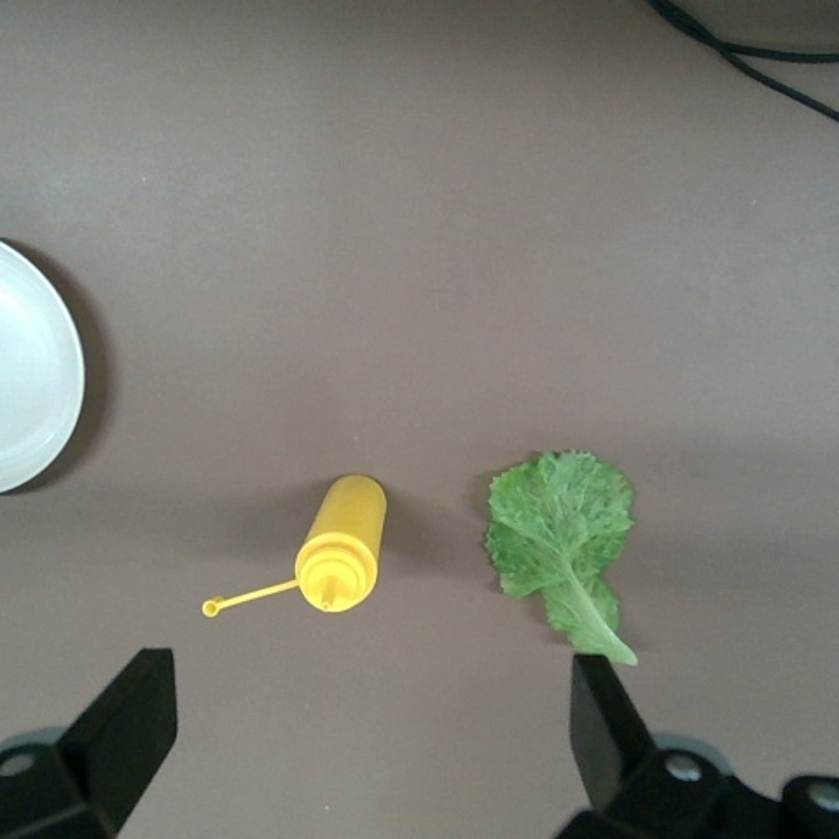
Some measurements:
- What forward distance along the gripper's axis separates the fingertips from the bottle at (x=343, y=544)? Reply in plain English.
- 215 mm ahead.
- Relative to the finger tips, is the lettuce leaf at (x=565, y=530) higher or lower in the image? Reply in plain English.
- In the image, the lettuce leaf at (x=565, y=530) appears higher than the finger tips.
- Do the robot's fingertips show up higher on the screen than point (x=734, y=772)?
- Yes.
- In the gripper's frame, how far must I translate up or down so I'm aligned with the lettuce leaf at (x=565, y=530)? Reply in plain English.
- You'd move 60 mm down.
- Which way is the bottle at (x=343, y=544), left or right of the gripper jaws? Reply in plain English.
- Left, judging by the image.
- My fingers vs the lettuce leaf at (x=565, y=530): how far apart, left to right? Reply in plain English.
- 119 mm to the right, approximately.
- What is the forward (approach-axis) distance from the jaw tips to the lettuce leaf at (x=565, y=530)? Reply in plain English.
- 334 mm ahead.
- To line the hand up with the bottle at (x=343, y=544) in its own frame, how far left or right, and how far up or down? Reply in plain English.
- Move the gripper 32 mm to the left and 34 mm down.
